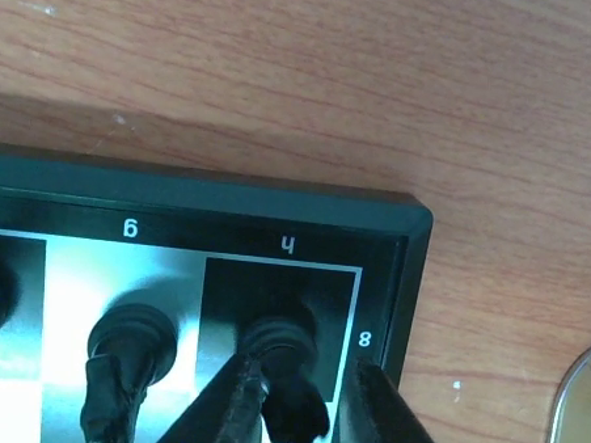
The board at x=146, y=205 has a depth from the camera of 10 centimeters.
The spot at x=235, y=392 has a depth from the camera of 7 centimeters.
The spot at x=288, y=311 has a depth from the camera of 11 centimeters.
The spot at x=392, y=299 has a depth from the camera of 11 centimeters.
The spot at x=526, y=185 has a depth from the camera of 13 centimeters.
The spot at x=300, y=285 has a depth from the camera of 11 centimeters.
